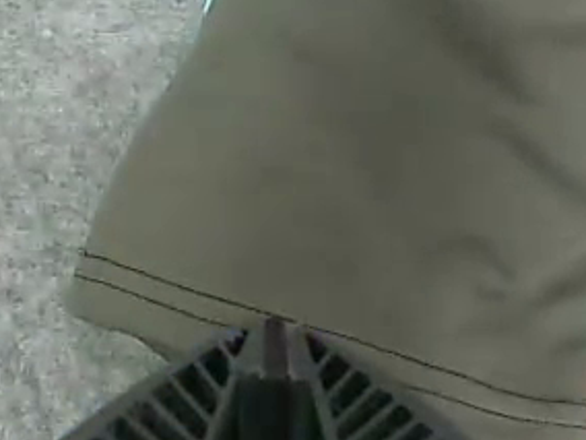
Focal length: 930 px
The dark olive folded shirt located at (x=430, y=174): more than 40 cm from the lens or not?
no
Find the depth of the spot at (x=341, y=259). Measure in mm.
Around 272 mm.
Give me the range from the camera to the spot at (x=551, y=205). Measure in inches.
I'd say 10.9 in.
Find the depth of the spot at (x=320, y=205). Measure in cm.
Roughly 27.8 cm from the viewpoint.
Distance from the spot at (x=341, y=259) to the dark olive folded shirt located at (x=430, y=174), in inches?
About 1.5 in apart.
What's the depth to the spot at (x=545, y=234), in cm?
Maybe 27.5 cm.
